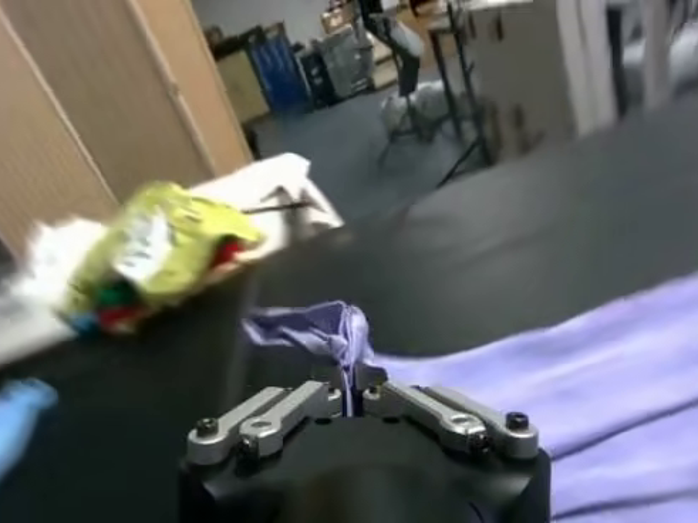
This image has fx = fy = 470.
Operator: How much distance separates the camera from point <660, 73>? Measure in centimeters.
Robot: 145.6 cm
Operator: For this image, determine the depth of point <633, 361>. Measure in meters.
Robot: 0.285 m
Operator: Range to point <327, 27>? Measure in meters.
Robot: 5.740 m
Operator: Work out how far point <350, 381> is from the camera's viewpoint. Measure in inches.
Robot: 9.1 in
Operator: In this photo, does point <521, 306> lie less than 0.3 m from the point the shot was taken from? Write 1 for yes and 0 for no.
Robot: 0
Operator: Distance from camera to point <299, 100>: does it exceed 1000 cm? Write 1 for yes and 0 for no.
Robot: 0
